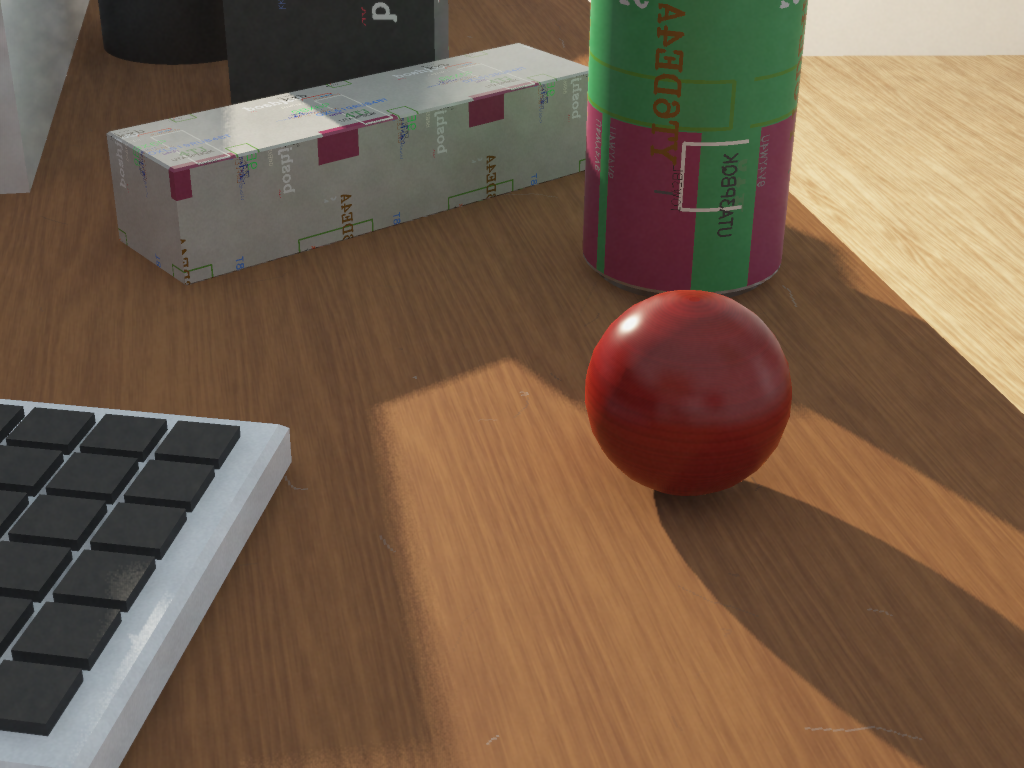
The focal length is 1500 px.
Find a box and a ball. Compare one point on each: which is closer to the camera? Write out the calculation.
Box: at (344, 158), depth ≈ 50.4 cm
Ball: at (688, 392), depth ≈ 34.5 cm
Comparison: 34.5 < 50.4
Answer: ball
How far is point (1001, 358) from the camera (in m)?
2.202
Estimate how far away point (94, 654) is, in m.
0.294
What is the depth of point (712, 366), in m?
0.346
